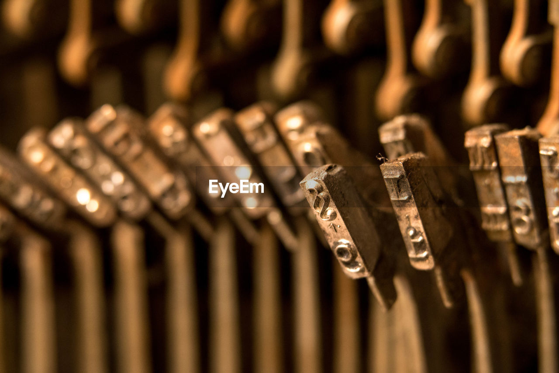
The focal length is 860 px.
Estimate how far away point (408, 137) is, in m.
0.096
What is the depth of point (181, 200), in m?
0.121
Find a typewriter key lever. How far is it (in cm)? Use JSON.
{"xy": [492, 190], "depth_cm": 9.6}
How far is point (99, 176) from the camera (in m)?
0.122
